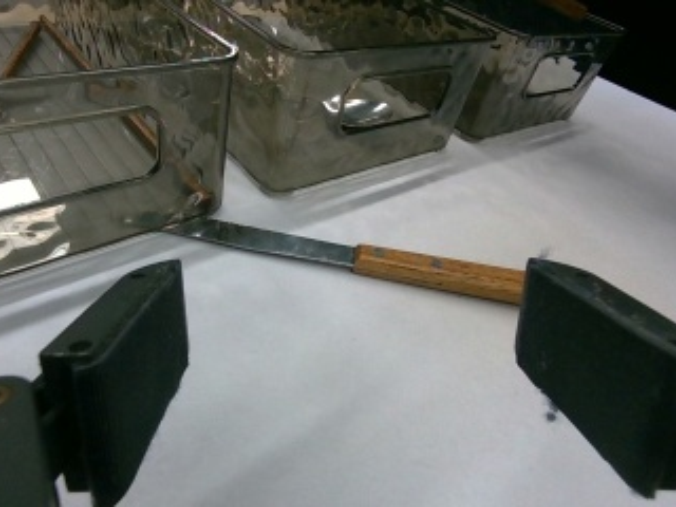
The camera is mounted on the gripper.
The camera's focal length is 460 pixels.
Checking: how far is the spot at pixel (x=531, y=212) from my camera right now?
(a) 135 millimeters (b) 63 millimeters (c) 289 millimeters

c

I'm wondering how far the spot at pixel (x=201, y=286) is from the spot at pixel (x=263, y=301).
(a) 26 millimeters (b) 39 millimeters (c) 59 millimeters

a

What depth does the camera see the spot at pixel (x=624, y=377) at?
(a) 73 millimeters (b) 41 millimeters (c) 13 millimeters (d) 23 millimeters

a

